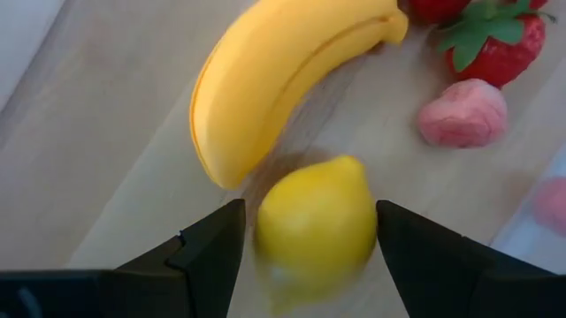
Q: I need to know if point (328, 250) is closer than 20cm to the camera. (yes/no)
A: Yes.
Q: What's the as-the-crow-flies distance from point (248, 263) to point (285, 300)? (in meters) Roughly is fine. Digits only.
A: 0.03
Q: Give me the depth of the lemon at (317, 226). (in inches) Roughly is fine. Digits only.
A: 4
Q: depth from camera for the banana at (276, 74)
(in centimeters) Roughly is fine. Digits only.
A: 9
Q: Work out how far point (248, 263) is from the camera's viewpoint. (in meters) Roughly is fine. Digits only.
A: 0.13
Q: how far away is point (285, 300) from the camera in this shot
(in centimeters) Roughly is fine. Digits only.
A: 10
